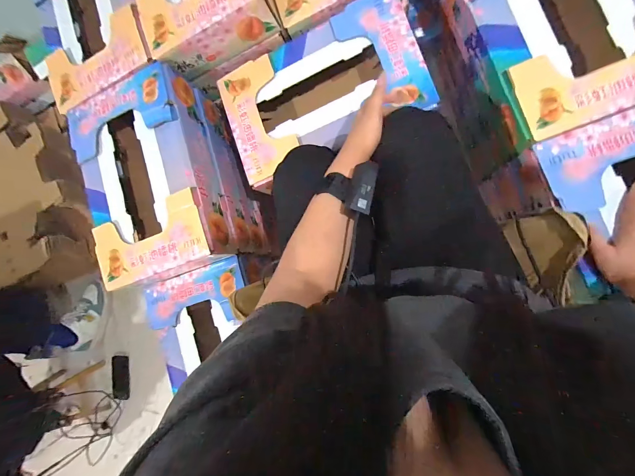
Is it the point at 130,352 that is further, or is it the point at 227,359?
the point at 130,352

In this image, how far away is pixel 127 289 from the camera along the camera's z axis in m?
1.080

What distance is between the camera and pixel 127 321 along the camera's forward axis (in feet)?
3.736

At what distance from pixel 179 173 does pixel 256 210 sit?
0.908 ft

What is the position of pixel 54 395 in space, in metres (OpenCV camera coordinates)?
(-0.859, 0.514, 0.967)

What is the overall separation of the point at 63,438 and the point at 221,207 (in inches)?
42.19

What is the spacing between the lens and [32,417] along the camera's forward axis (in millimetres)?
941

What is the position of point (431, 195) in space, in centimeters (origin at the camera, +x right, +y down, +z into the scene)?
(16.9, -6.2, 43.8)

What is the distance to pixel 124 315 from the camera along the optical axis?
1.119m

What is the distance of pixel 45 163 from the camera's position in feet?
3.316

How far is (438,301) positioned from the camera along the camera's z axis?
0.951 ft

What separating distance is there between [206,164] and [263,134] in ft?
0.435

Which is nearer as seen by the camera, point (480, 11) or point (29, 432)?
point (480, 11)

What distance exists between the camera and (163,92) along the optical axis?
55.7 cm

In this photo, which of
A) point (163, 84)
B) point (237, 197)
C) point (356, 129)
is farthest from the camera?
point (237, 197)

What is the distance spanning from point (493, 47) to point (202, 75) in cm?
58.2

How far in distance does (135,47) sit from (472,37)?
64.1 centimetres

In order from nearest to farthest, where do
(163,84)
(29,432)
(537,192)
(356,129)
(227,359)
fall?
(227,359)
(356,129)
(537,192)
(163,84)
(29,432)

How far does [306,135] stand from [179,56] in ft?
0.961

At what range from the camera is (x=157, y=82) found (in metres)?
0.556

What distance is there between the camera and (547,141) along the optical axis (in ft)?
1.567

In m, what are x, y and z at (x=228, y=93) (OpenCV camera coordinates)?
(-0.189, -0.307, 0.629)
